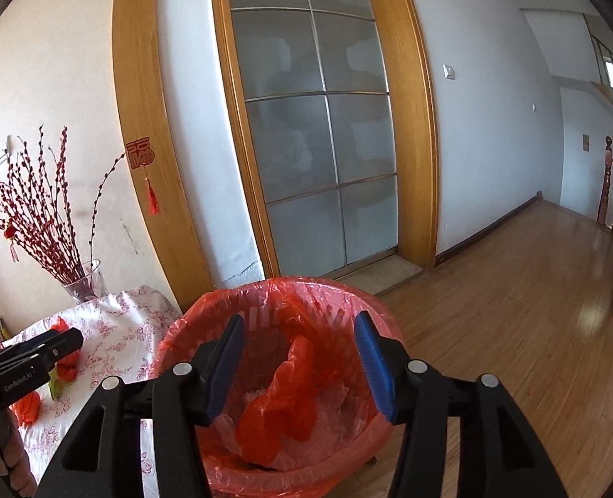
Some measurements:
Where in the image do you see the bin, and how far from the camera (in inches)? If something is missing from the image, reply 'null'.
(x=185, y=329), 11.3 in
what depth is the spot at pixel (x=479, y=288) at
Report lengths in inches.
49.1 in
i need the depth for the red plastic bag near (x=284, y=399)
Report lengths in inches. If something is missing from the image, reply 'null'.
9.4 in
